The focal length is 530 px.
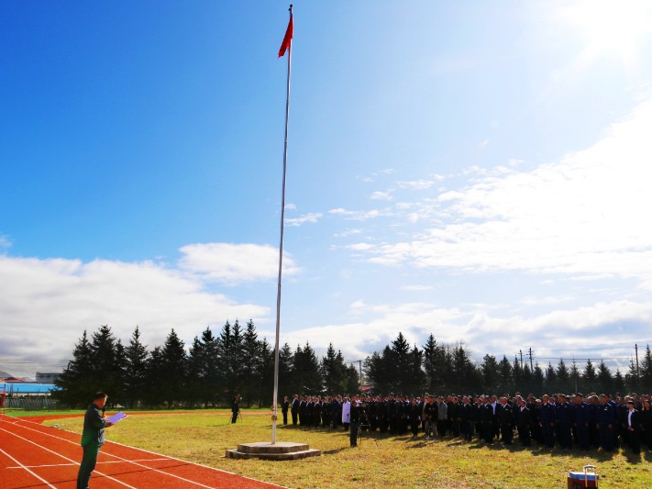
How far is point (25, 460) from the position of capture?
15313mm

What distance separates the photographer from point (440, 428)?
21.6 metres

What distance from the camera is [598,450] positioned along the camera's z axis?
16037 mm

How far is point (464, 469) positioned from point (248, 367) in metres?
62.3

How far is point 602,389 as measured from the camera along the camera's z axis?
6269 centimetres

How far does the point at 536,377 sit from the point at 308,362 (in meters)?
31.2

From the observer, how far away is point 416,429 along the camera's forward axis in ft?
75.4

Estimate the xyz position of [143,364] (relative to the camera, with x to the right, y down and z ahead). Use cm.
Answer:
(-2326, 1534, 6843)

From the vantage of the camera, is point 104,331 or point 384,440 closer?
point 384,440

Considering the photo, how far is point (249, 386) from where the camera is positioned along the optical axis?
70127 millimetres

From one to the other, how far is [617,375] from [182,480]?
6434 cm

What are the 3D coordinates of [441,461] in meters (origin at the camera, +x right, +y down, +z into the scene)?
(3.25, 6.08, 14.92)

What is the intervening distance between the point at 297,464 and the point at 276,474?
181 cm

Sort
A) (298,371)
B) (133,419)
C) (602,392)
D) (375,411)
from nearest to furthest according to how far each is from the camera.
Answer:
(375,411), (133,419), (602,392), (298,371)

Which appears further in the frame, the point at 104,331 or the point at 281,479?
the point at 104,331

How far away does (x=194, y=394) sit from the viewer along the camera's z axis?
67.4m

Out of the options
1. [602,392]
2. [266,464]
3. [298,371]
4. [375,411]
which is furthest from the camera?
[298,371]

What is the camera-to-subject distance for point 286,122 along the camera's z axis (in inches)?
757

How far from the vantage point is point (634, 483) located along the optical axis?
36.3 ft

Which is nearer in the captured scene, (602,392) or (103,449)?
(103,449)

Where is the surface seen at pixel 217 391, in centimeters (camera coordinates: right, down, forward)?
(-1399, 1901, 6926)

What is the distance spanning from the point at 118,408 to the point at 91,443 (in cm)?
5337

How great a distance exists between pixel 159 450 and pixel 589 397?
14.3m
